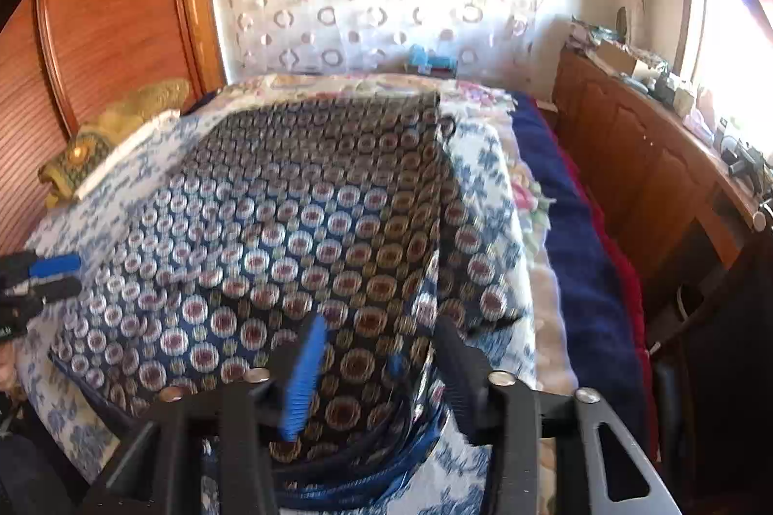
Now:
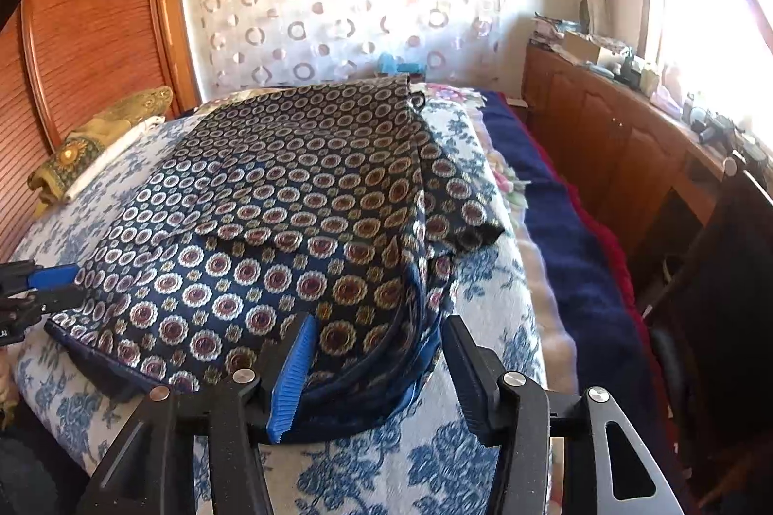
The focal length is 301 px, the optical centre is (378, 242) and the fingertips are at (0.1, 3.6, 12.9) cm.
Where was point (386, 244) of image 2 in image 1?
[400, 314]
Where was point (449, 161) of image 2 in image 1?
[475, 228]
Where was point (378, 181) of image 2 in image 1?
[399, 234]
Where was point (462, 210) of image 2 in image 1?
[481, 300]
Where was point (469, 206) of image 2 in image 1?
[489, 295]
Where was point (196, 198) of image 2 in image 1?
[203, 230]
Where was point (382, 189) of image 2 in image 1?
[402, 243]
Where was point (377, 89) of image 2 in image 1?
[405, 109]
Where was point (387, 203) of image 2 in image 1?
[404, 262]
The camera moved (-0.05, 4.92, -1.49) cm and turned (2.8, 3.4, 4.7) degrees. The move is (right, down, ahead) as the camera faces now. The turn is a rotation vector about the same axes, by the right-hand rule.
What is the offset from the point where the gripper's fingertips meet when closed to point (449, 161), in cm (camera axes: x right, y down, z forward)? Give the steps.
Match in image 1: (475, 228)
Lens distortion: small
Corrected for the turn = (475, 228) rotated by (-2.8, -3.4, -4.7) degrees = (455, 236)
Disparity in y = 236 - 161 = 75 px
Pixels from centre = 236 - 242 = -6 px
Depth = (focal length * move down - pixels from centre * move ahead) / disparity = (301 * 4.92 - (-6) * (-1.49)) / 75 = (1480.92 - 8.94) / 75 = 1471.98 / 75 = 19.6 cm
Right of the camera ~ 4.9 cm
Down from the camera ~ -5.5 cm
From the fingertips = (right, down, depth) - fingertips = (4.9, -5.5, 19.6) - (0.1, 3.6, 12.9) = (4.8, -9.1, 6.7) cm
If I closed now, would that point be between the fingertips? no
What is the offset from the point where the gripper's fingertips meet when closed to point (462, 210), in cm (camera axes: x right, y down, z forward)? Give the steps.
Match in image 1: (481, 300)
Lens distortion: small
Corrected for the turn = (481, 300) rotated by (-2.8, -3.4, -4.7) degrees = (467, 306)
Disparity in y = 306 - 210 = 96 px
Pixels from centre = 306 - 242 = 64 px
Depth = (focal length * move down - pixels from centre * move ahead) / disparity = (301 * 4.92 - 64 * (-1.49)) / 96 = (1480.92 - (-95.36)) / 96 = 1576.28 / 96 = 16.4 cm
Right of the camera ~ 4.8 cm
Down from the camera ~ -1.8 cm
From the fingertips = (right, down, depth) - fingertips = (4.8, -1.8, 16.4) - (0.1, 3.6, 12.9) = (4.7, -5.4, 3.5) cm
If I closed now, would that point be between the fingertips? no
